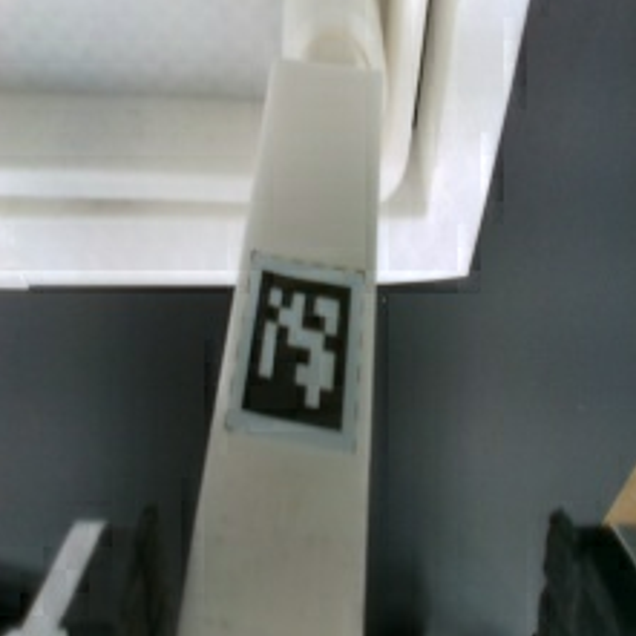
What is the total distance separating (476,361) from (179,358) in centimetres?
16.1

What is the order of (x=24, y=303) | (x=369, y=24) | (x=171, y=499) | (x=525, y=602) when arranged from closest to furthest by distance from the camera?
(x=369, y=24) → (x=24, y=303) → (x=171, y=499) → (x=525, y=602)

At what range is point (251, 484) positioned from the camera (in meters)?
0.09

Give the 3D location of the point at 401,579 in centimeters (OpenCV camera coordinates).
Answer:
(6.9, 12.2, 37.6)

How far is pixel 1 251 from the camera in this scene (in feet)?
0.56

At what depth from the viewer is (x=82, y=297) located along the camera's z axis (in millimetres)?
224

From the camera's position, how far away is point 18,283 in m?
0.18

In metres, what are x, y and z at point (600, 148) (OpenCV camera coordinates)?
(0.117, -0.040, 0.187)

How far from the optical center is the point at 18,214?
16.3 centimetres

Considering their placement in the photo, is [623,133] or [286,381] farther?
[623,133]

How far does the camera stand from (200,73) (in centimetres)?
16.6

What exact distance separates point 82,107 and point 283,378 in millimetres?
119

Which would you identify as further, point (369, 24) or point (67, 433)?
point (67, 433)

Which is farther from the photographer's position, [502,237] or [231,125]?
[502,237]

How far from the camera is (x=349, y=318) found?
0.317 ft

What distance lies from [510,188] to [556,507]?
18.8cm

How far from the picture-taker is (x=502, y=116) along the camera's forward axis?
143mm

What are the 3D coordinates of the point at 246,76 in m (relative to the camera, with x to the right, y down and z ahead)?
(-0.026, -0.050, 0.167)

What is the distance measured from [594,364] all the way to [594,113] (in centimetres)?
10.3

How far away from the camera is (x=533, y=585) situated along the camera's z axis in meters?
0.39

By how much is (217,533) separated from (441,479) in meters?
0.25

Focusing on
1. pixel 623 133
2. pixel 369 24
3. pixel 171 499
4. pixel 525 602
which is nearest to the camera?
pixel 369 24

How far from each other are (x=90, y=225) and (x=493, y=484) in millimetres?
260
